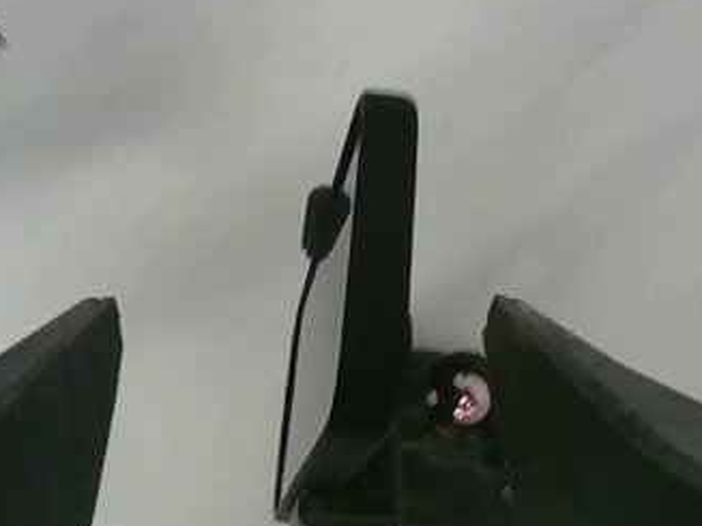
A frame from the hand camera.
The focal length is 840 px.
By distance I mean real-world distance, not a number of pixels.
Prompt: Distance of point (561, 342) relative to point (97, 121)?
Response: 39.2 cm.

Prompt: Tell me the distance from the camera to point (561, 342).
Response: 12.0 cm.

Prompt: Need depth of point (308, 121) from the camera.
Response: 45.9 cm.

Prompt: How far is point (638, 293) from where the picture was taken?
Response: 42.5 cm.

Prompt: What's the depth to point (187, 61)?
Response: 47.3 cm.

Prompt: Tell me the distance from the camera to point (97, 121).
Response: 46.1 cm.

